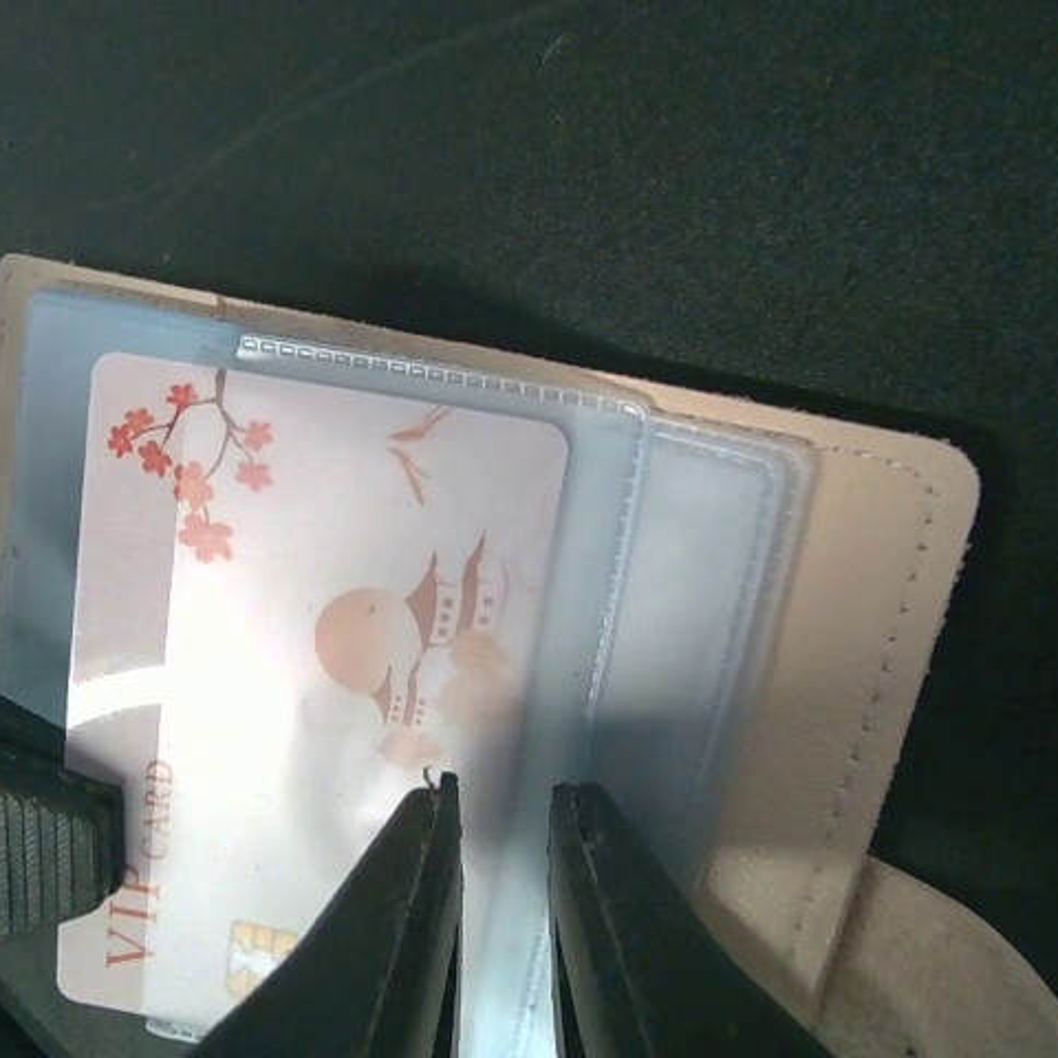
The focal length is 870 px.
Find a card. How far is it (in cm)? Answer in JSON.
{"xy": [318, 560], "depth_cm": 9.9}
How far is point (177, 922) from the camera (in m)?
0.109
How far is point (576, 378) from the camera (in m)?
0.094
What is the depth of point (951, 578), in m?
0.078
